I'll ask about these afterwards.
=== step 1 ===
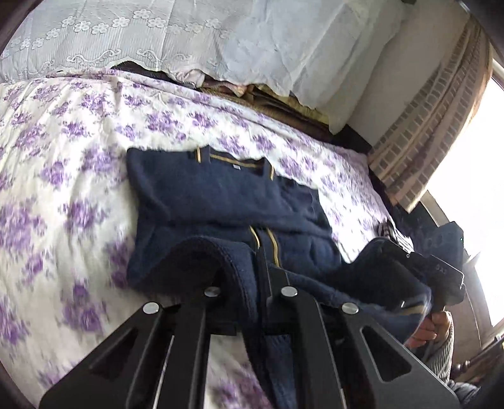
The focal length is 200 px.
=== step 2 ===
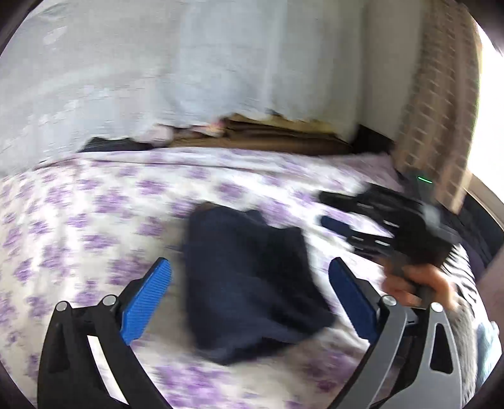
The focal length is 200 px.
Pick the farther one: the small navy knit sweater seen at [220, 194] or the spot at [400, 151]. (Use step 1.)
The spot at [400, 151]
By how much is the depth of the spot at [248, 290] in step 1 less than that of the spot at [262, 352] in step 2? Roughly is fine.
8 cm
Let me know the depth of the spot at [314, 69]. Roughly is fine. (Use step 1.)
57 cm
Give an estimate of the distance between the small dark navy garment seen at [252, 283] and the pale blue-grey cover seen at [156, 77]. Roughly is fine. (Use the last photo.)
55 cm
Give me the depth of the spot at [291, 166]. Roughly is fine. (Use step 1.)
47 cm
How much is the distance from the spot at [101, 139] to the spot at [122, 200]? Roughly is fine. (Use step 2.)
32 cm
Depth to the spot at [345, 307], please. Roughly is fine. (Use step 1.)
6 cm
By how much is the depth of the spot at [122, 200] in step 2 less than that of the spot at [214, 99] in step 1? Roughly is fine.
12 cm
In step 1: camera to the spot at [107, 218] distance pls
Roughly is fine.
17 cm
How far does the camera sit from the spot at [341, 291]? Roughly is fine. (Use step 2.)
9 cm
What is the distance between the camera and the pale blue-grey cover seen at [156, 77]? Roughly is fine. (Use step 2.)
40 cm
